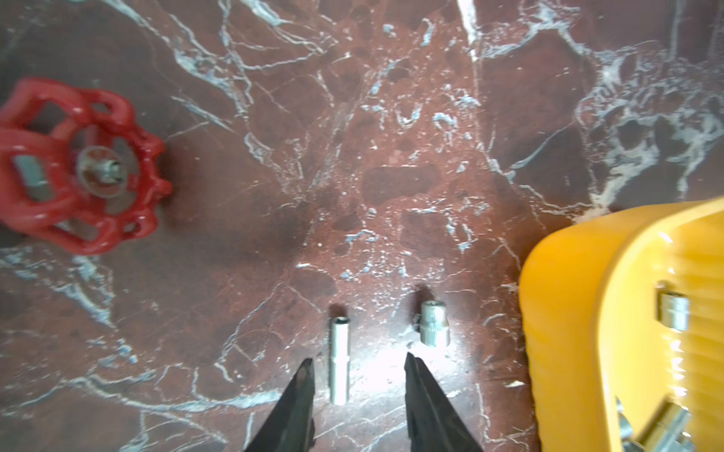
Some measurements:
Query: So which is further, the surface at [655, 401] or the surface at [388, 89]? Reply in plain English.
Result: Ranking the surface at [655, 401] and the surface at [388, 89] by depth, the farther comes out as the surface at [655, 401].
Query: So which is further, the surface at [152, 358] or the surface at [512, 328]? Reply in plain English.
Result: Ranking the surface at [152, 358] and the surface at [512, 328] by depth, the farther comes out as the surface at [512, 328].
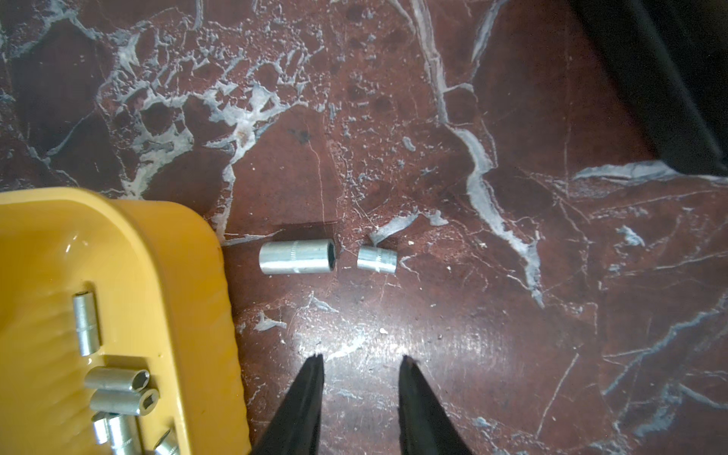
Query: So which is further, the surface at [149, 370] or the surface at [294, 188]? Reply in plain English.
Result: Ranking the surface at [149, 370] and the surface at [294, 188] by depth, the farther comes out as the surface at [149, 370].
